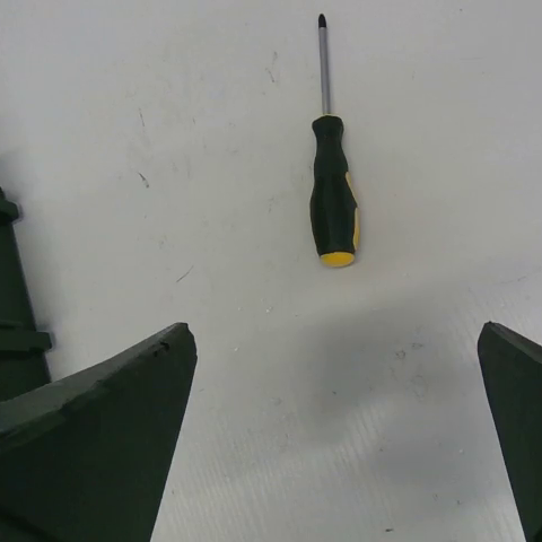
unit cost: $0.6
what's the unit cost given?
$0.6

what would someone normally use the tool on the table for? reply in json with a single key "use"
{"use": "turning screws"}

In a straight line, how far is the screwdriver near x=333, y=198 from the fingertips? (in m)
About 0.117 meters straight-line.

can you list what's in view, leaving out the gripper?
a screwdriver on a pale surface, plus part of a dark green object at the left edge

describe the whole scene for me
the camera looks down at a pale, scuffed surface with a few dark marks on it. a screwdriver with a dark green and yellow handle lies near the top, its tip pointing away. two dark gripper fingers come in from the lower left and right, and part of a dark green object shows at the left edge.

